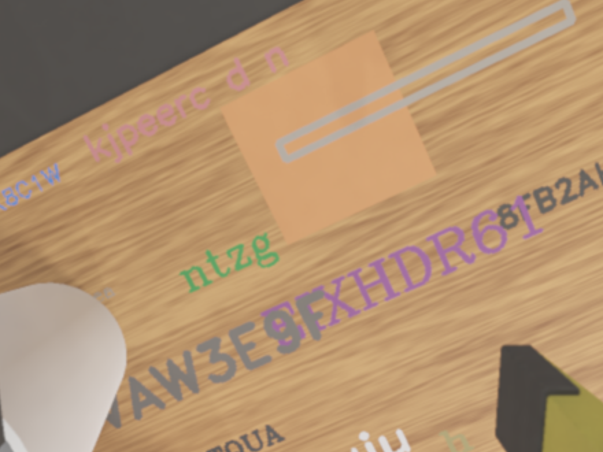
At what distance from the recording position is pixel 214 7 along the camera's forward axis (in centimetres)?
18.6

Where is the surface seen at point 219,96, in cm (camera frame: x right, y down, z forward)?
(-3.2, -5.1, 19.0)

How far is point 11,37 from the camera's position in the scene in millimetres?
188

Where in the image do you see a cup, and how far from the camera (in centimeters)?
(36,366), 14.0 centimeters

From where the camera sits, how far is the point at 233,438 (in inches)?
8.59

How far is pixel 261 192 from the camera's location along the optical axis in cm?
19.7

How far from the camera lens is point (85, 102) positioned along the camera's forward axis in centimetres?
19.2

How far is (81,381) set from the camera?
0.517 ft

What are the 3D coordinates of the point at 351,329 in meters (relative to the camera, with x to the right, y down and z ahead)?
(0.021, 0.044, 0.208)

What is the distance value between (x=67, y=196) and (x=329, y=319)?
0.120 m

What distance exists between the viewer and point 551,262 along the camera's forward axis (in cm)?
20.3

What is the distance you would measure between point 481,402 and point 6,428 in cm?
18.1

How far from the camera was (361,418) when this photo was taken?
216 millimetres
